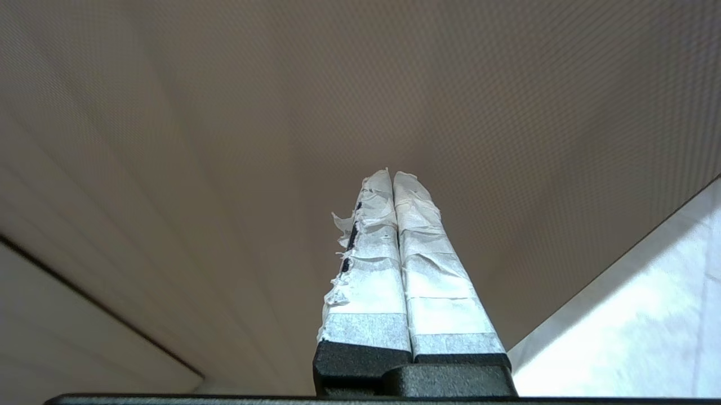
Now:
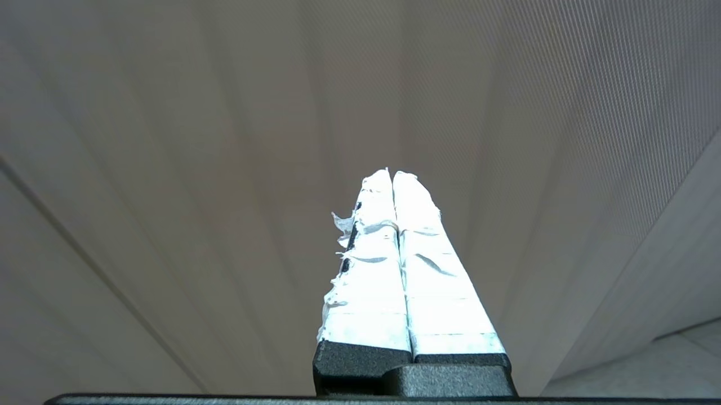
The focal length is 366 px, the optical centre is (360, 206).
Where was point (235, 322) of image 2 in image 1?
[119, 236]
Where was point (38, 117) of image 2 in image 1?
out of view
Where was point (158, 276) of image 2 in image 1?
[6, 192]
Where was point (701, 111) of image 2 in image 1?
out of view
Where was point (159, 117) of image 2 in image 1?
out of view
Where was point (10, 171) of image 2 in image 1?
out of view
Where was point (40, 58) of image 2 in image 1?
out of view
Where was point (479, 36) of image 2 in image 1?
out of view
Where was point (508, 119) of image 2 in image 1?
out of view
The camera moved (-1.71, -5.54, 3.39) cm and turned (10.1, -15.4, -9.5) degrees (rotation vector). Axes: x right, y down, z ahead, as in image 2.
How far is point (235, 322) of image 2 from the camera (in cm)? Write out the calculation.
Match in image 1: (119, 236)
Lens distortion: small
Without the rotation = (119, 236) rotated by (-10.1, 15.4, 9.5) degrees = (232, 266)
Disparity in y = 266 − 322 = -56 px
Pixels from centre = 266 − 206 = 60 px
Depth = (focal length × move down − pixels from centre × move ahead) ÷ disparity = (366 × (-5.54) − 60 × 3.39) ÷ (-56) = (-2027.64 − 203.4) ÷ (-56) = -2231.04 ÷ (-56) = 39.8 cm
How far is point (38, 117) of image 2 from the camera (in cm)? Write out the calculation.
Match in image 1: out of view, so can't triangulate
Depth by eye ≈ 21.3 cm
